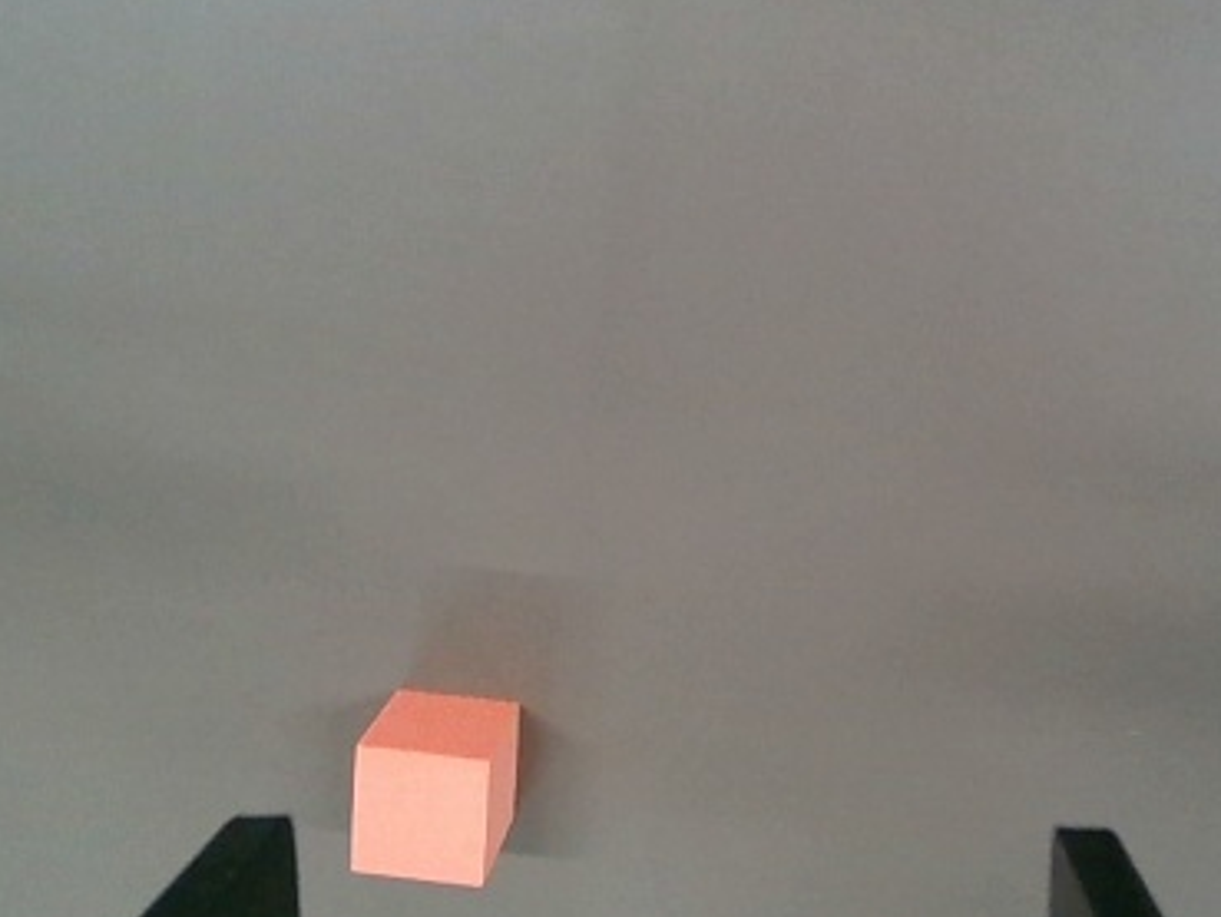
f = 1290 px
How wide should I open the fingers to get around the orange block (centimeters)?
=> Around 7.5cm
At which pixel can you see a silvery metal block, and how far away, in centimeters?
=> No silvery metal block visible
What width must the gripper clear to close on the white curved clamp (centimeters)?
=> Not in this picture
